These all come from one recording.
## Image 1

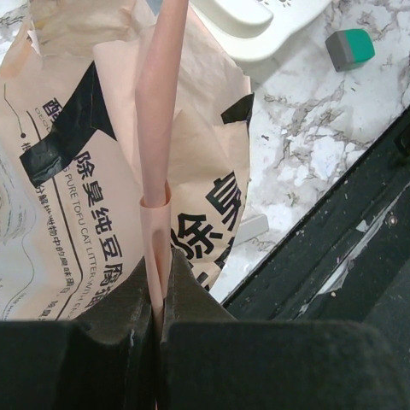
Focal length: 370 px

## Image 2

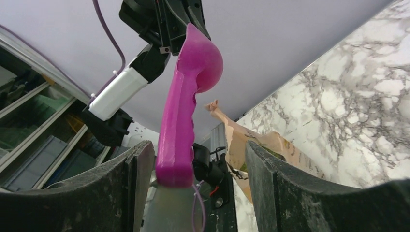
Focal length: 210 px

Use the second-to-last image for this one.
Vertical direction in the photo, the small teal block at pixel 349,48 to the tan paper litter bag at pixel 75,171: down.
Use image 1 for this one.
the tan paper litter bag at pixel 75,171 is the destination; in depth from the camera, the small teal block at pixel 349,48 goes closer
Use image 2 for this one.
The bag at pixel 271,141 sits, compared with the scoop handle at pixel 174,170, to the right in the photo.
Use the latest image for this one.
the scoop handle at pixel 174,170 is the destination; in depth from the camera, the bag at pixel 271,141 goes closer
